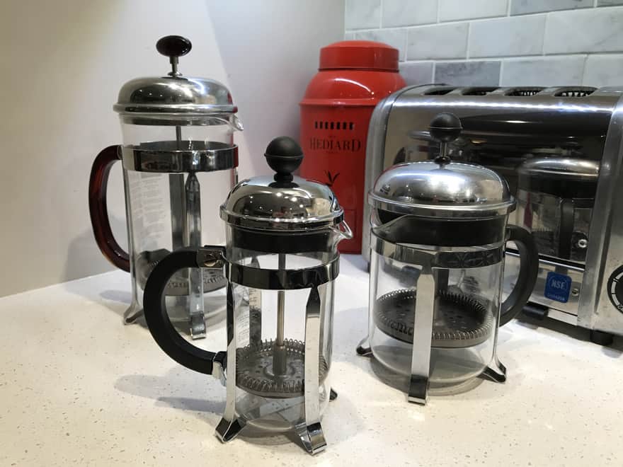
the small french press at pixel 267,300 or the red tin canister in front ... The small french press
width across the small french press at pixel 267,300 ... 12.0 centimeters
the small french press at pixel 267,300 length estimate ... 18.5 centimeters
